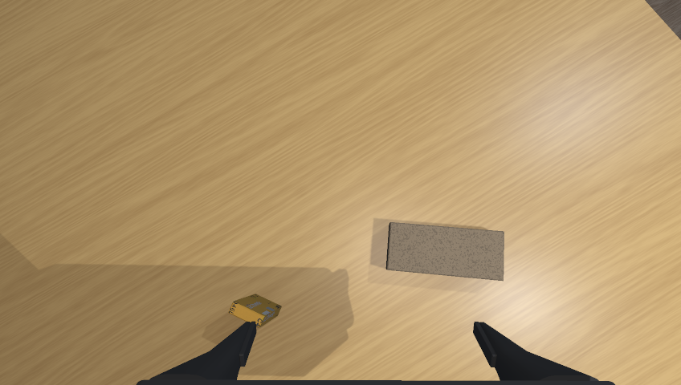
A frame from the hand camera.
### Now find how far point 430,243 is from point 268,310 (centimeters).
13.1

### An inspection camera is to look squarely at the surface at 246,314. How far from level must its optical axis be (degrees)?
89

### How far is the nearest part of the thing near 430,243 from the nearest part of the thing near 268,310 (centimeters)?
9.1

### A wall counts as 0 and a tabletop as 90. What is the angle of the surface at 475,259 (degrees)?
90

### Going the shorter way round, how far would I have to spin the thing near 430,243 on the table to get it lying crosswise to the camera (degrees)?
5

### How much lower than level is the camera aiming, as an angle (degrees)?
79

